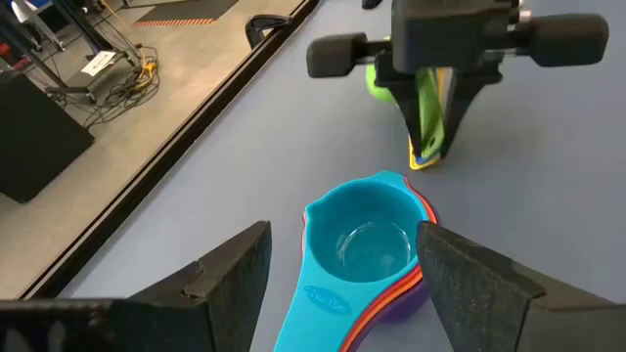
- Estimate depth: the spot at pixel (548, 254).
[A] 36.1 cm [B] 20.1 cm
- B
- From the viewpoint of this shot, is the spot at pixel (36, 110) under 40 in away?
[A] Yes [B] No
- B
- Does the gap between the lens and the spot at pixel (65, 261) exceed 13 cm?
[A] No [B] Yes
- B
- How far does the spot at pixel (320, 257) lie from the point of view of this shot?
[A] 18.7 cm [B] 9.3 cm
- A
